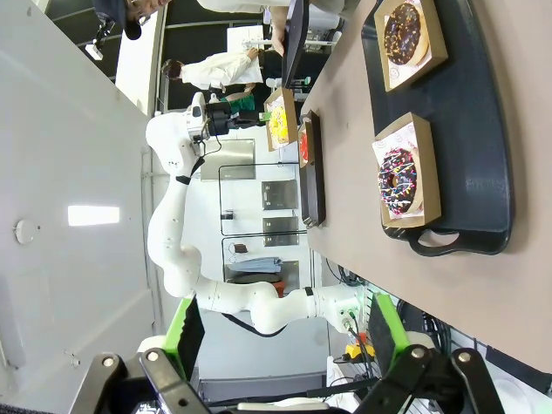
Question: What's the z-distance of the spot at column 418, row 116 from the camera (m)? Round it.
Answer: 0.4 m

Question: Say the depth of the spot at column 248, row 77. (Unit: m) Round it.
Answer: 2.5 m

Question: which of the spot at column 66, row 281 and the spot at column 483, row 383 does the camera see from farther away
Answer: the spot at column 66, row 281

